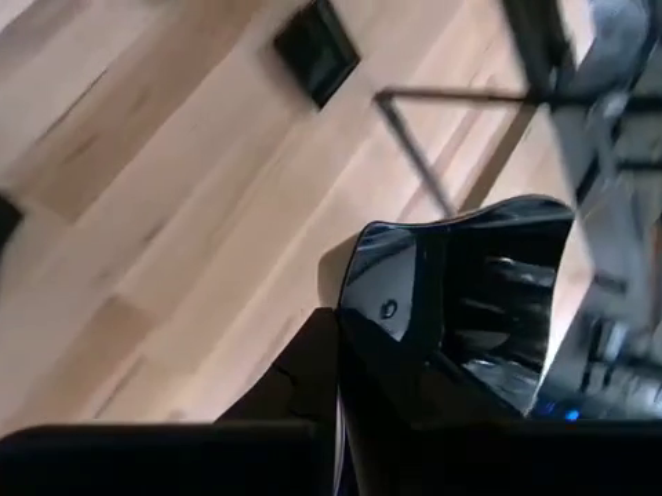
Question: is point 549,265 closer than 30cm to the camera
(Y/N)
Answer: Y

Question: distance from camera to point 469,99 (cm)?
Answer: Looks like 32.6cm.

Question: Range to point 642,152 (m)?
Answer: It's roughly 3.320m from the lens.

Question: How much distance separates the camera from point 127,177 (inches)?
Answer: That's 10.3in.

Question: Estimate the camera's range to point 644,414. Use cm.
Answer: The camera is 291.1cm from point 644,414.

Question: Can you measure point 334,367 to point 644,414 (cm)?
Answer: Close to 358.7cm.

